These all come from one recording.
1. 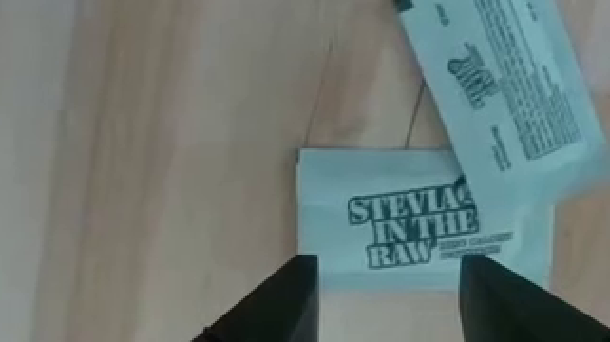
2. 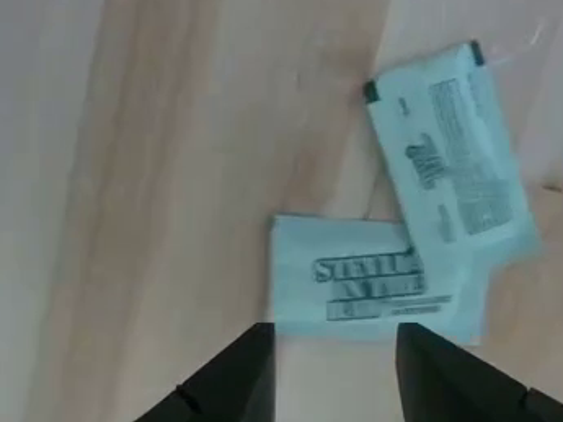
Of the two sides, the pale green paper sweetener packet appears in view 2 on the right.
